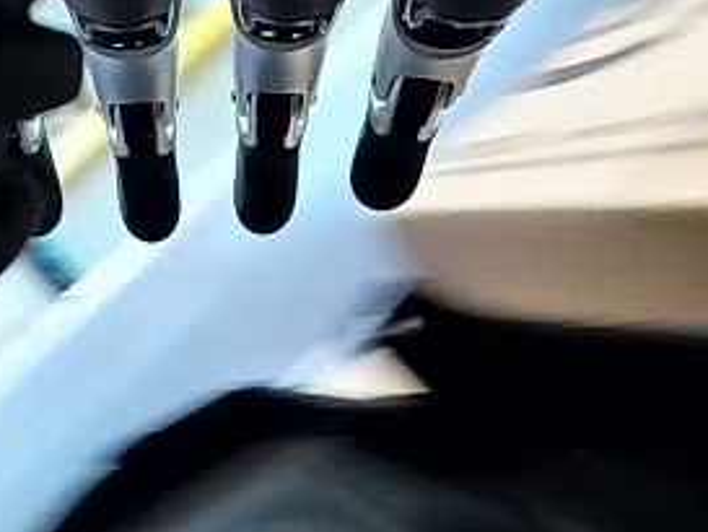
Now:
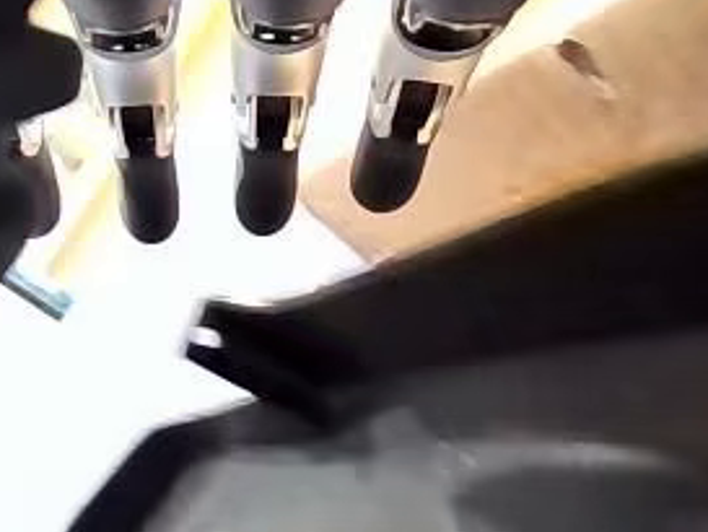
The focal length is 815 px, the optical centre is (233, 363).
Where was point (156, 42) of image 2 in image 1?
on the gripper
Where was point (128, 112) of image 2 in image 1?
on the gripper
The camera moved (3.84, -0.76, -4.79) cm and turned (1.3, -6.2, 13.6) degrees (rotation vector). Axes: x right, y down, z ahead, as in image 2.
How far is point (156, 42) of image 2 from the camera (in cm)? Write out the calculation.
Same point in image 1: it moves with the camera, so can't triangulate
Depth: about 13.3 cm
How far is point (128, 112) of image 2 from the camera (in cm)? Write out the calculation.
Same point in image 1: it moves with the camera, so can't triangulate
Depth: about 14.7 cm
